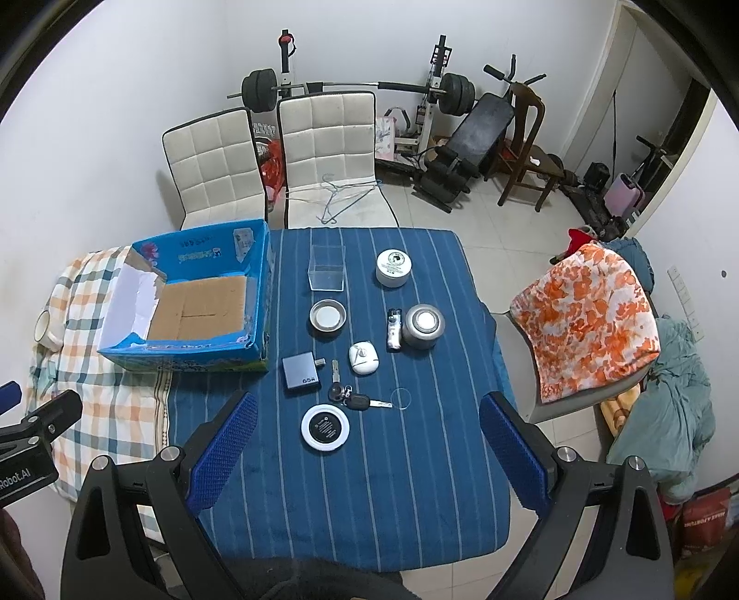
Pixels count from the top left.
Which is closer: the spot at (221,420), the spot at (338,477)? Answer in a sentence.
Comparing how far the spot at (221,420) and the spot at (338,477) are from the camera, the nearer is the spot at (221,420).
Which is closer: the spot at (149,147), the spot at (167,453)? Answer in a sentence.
Comparing how far the spot at (149,147) and the spot at (167,453) are from the camera, the nearer is the spot at (167,453).
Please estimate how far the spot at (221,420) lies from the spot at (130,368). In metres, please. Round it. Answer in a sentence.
Taking depth into account, the spot at (221,420) and the spot at (130,368) are 0.53 m apart.
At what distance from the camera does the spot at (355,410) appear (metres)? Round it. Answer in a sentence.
The camera sees the spot at (355,410) at a depth of 0.45 m.
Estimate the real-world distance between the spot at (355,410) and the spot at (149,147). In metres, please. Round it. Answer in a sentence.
A straight line from the spot at (355,410) to the spot at (149,147) would be 1.39 m long.
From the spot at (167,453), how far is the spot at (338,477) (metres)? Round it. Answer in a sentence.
The distance separating the spot at (167,453) and the spot at (338,477) is roughly 0.39 m.
